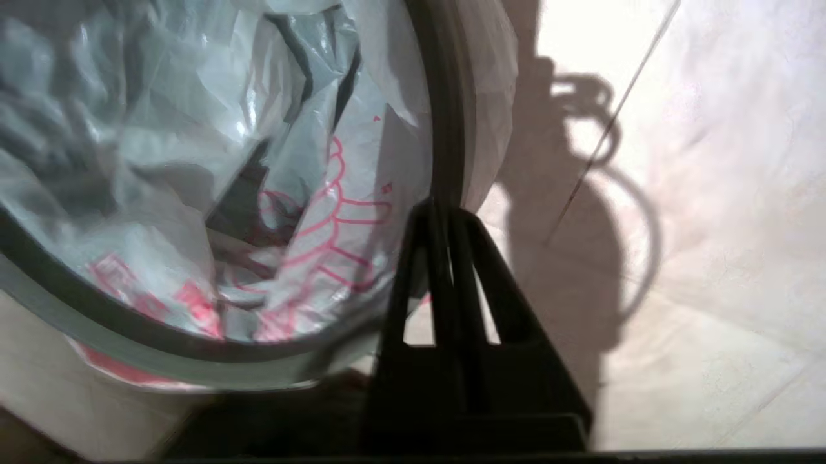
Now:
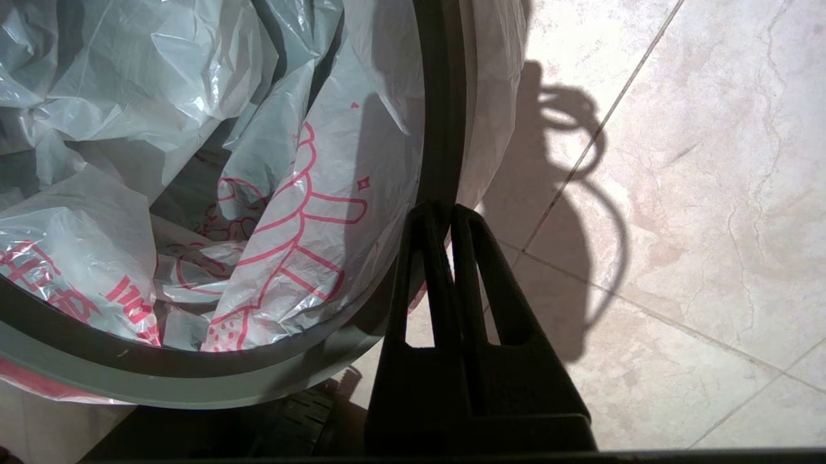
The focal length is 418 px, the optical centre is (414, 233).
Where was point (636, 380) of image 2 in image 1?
[669, 366]
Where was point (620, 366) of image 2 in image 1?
[652, 353]
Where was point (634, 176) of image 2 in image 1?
[651, 164]
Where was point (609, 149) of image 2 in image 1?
[625, 136]
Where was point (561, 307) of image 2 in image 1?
[587, 296]
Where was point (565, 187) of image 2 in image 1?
[585, 176]
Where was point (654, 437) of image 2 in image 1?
[690, 425]
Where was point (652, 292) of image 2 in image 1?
[677, 277]
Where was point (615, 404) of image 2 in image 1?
[648, 391]
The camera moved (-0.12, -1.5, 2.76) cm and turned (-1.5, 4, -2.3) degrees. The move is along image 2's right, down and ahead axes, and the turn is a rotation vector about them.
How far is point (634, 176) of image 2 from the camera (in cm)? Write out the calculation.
Same point in image 1: (651, 164)
Lens distortion: small
Without the rotation = (651, 164) rotated by (1.5, -4, 2.3) degrees = (617, 164)
Shift in x = 617 - 634 = -17 px
Pixels from centre = 617 - 414 = 203 px
Depth = (focal length × move right - pixels from centre × move ahead) / shift = (418 × (-0.12) - 203 × 2.76) / (-17) = (-50.16 - 560.28) / (-17) = -610.44 / (-17) = 35.9 cm
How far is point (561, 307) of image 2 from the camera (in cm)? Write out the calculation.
Same point in image 1: (587, 296)
Lens distortion: small
Without the rotation = (587, 296) rotated by (1.5, -4, 2.3) degrees = (551, 289)
Shift in y = 289 - 307 = -18 px
Pixels from centre = 289 - 233 = 56 px
Depth = (focal length × move down - pixels from centre × move ahead) / shift = (418 × (-1.5) - 56 × 2.76) / (-18) = (-627 - 154.56) / (-18) = -781.56 / (-18) = 43.4 cm
